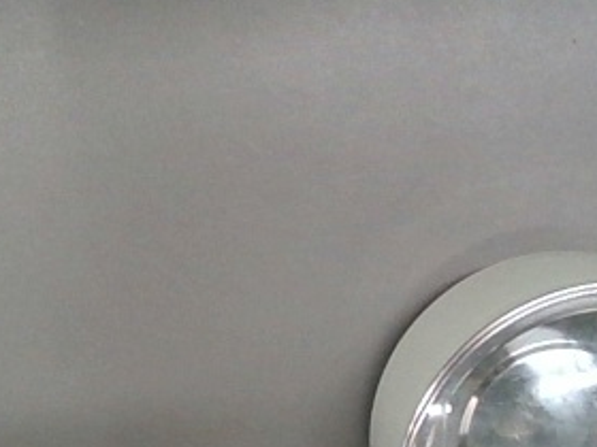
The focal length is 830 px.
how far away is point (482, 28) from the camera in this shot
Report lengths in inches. Approximately 22.1 inches.
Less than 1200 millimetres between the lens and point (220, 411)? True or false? True.
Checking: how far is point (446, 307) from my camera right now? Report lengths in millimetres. Approximately 522 millimetres.
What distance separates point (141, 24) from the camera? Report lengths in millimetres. Approximately 555 millimetres.
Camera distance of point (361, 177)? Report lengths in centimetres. Approximately 56.6 centimetres.
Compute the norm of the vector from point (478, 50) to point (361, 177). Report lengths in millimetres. Approximately 113 millimetres.
